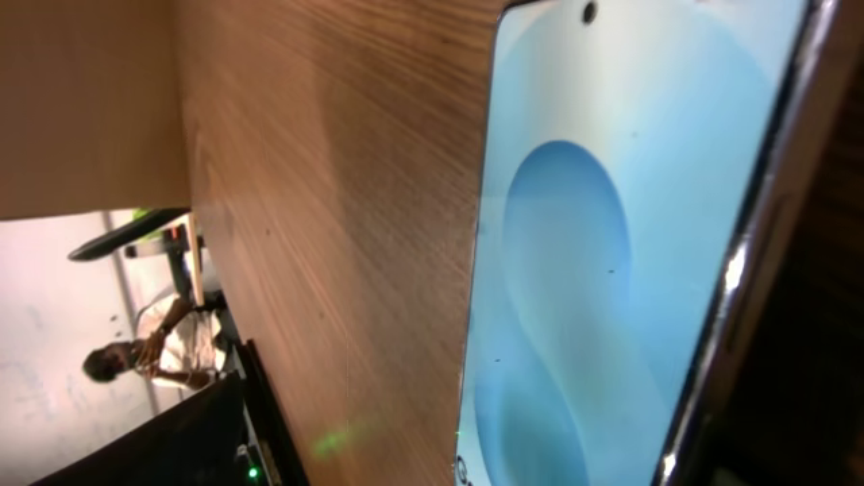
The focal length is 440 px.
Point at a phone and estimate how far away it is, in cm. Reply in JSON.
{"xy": [650, 88], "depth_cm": 6.9}
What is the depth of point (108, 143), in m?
0.640
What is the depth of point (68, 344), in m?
2.629
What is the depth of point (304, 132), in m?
0.230
